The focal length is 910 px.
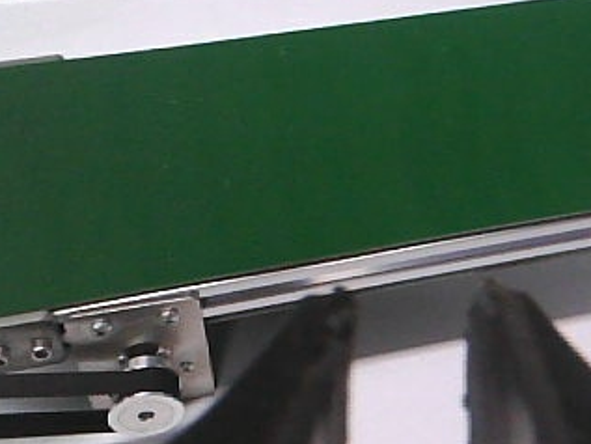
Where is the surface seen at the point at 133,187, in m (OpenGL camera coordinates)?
(-0.067, 0.015, -0.397)

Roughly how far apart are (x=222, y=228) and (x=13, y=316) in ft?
0.267

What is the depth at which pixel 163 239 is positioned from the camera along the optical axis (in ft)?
1.233

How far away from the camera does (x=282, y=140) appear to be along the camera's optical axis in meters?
0.409

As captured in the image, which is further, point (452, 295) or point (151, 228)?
point (452, 295)

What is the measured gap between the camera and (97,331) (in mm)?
361

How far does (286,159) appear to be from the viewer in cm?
40.1

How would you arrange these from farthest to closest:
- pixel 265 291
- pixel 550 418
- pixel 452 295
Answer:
pixel 452 295, pixel 265 291, pixel 550 418

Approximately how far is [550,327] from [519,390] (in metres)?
0.014

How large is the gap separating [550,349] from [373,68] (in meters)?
0.351

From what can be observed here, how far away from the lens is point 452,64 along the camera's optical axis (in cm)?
43.6

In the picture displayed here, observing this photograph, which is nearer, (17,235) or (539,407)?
(539,407)

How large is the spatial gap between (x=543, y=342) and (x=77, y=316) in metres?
0.278

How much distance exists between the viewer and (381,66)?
43.9cm

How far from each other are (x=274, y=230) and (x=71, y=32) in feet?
0.901

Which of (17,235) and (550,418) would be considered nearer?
(550,418)

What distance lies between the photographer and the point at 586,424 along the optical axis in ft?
0.273

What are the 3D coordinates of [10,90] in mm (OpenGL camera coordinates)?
(-131, 62, -444)

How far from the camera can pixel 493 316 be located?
107 millimetres

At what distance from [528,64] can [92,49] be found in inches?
10.85

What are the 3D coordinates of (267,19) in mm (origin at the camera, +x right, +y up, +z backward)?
(-18, 129, -583)

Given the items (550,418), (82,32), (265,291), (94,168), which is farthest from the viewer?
(82,32)

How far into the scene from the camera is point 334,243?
14.47 inches
